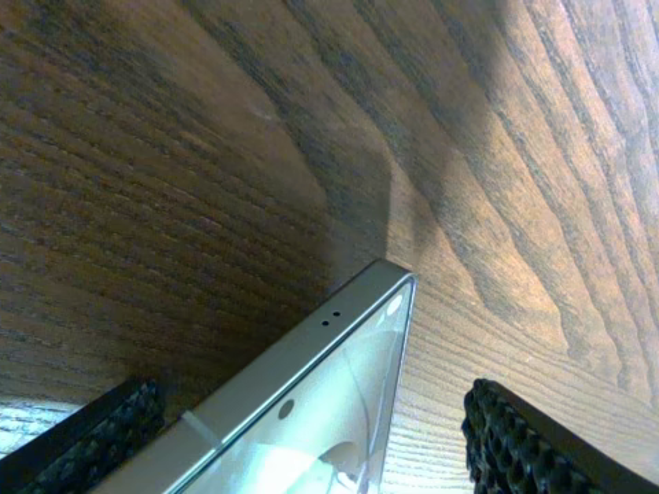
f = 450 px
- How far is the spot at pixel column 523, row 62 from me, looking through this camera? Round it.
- about 11 centimeters
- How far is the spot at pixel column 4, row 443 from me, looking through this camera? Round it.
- about 8 centimeters
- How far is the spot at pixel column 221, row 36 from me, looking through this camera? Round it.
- about 7 centimeters
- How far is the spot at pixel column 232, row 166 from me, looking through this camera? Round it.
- about 8 centimeters
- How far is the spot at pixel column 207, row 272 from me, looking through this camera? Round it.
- about 9 centimeters
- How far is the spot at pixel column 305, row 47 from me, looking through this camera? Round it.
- about 8 centimeters
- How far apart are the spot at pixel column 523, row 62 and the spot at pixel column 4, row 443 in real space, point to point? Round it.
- about 14 centimeters
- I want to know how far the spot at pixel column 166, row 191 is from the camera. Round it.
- about 8 centimeters
